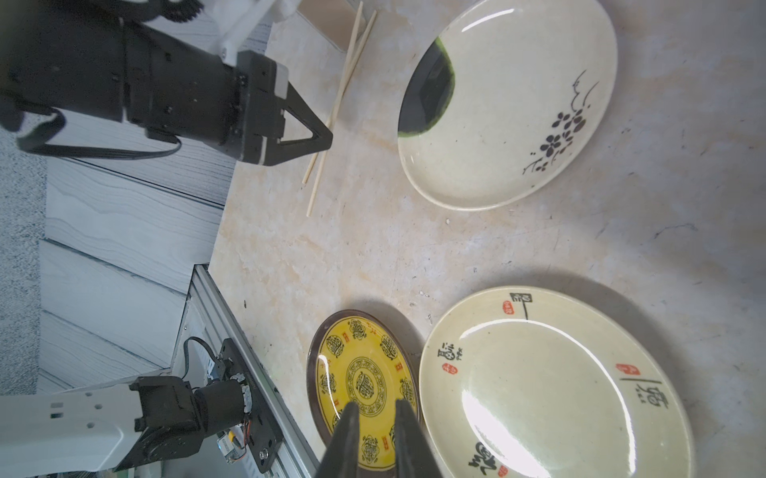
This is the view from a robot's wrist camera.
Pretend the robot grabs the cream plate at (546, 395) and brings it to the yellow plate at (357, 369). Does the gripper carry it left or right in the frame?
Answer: left
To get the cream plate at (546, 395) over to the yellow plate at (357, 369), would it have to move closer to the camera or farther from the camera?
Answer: farther
